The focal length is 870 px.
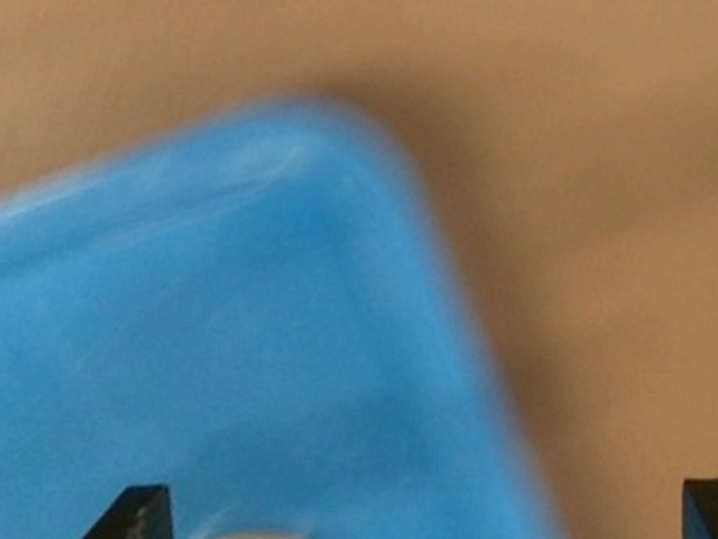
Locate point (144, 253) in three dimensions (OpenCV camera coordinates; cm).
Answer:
(-6.4, -0.5, 27.7)

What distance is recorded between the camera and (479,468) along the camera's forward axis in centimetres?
26.3

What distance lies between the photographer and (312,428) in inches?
11.44

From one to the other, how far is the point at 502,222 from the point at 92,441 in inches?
5.96

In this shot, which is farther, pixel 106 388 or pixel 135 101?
pixel 106 388

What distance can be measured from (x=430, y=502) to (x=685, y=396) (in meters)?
0.09

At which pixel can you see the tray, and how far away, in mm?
(104,358), 291 mm

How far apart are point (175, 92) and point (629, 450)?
0.18 meters

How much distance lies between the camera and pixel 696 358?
10.53 inches

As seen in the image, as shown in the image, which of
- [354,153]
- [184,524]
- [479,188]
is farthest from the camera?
[184,524]

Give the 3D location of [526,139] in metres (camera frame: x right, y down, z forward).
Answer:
(0.050, -0.038, 0.250)

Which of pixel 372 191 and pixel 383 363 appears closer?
pixel 372 191

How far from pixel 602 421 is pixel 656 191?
3.10 inches

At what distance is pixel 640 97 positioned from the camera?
0.24 meters

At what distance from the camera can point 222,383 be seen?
11.38 inches

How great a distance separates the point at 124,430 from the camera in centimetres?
29.9

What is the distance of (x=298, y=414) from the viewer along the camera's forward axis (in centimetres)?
29.0

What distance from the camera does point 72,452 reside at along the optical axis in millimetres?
304
